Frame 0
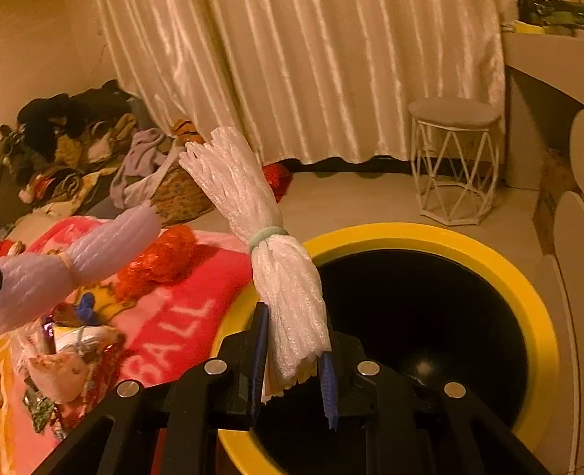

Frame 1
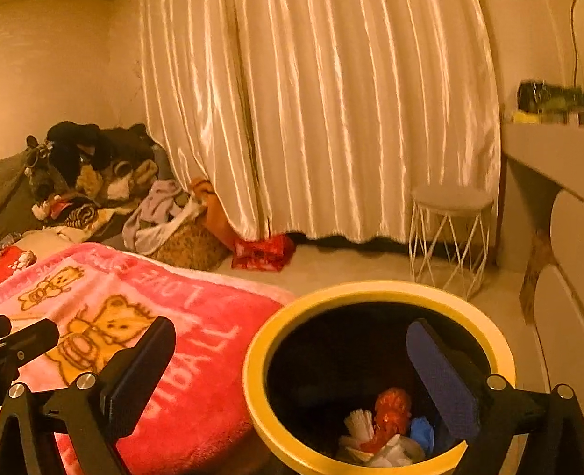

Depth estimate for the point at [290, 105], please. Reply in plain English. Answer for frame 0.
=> The camera sees the point at [290, 105] at a depth of 130.3 cm.
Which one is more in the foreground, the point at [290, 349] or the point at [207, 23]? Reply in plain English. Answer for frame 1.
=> Of the two, the point at [290, 349] and the point at [207, 23], the one nearest the camera is the point at [290, 349].
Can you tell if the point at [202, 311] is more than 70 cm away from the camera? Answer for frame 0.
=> No.
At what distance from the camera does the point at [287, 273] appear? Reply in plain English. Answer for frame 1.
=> From where the picture was taken, the point at [287, 273] is about 153.6 cm away.
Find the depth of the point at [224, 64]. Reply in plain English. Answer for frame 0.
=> The point at [224, 64] is at a depth of 123.3 cm.
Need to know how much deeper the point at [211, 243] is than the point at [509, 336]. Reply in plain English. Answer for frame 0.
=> The offset in depth of the point at [211, 243] relative to the point at [509, 336] is 20.6 cm.
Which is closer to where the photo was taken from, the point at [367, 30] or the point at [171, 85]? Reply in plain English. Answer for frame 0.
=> Measured from the camera, the closer of the point at [367, 30] and the point at [171, 85] is the point at [367, 30].
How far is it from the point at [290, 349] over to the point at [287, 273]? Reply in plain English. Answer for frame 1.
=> The distance from the point at [290, 349] to the point at [287, 273] is 122.2 cm.
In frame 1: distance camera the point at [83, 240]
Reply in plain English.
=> The depth at the point at [83, 240] is 140.4 cm.
